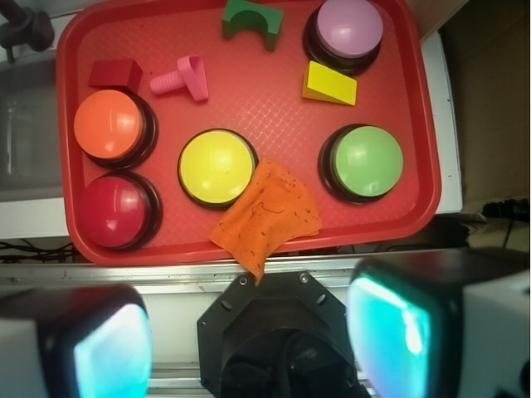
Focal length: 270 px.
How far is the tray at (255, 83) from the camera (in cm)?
30.0
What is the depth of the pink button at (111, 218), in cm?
27.4
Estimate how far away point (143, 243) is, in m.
0.29
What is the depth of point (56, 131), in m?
0.30
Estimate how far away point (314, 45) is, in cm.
28.6
